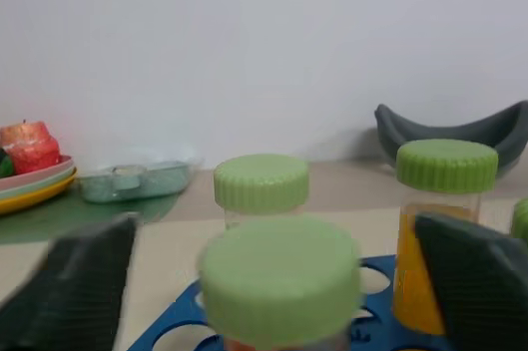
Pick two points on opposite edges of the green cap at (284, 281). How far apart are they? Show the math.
Real size ≈ 3.2 cm
Edge pixels: (203, 292), (358, 272)
Size in pixels = √((358 - 203)² + (292 - 272)²) = 156 px
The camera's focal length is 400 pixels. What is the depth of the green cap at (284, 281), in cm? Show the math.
Depth = focal length × real size / size in pixels = 400 × 3.2 / 156 = 8.2 cm
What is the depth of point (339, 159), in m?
0.58
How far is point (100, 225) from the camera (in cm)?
8.4
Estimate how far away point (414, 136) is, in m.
0.53
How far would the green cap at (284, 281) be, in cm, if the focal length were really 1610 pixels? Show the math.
Depth = focal length × real size / size in pixels = 1610 × 3.2 / 156 = 33.0 cm
